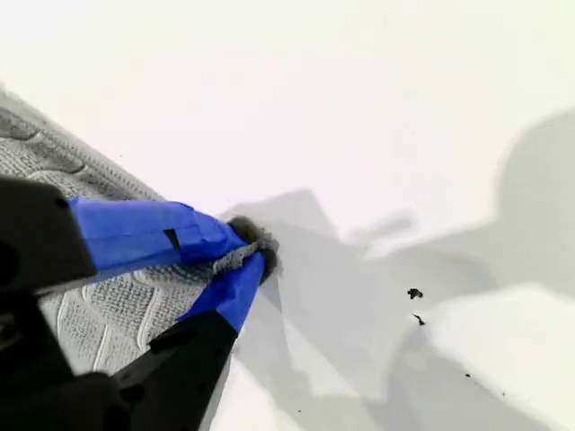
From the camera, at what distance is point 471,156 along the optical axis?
95 mm

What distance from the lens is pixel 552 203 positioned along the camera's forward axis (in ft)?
0.296

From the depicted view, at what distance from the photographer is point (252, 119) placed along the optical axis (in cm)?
12.1

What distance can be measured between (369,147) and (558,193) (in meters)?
0.043

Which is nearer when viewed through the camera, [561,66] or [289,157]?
[561,66]

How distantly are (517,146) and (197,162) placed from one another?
0.093 m

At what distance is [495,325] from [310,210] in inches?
2.26

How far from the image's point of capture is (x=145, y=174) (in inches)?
5.66

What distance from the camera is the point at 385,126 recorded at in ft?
0.333

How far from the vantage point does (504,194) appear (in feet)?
0.308

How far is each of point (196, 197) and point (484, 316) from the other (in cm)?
9.4

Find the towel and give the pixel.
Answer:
(90, 305)

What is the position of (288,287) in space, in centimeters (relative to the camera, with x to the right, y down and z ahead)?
(-0.1, 2.3, 13.1)

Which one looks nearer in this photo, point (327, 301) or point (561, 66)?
point (561, 66)

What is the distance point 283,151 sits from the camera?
119 mm

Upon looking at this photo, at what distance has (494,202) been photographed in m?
0.095

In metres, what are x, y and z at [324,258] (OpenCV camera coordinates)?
(0.010, 0.013, 0.121)
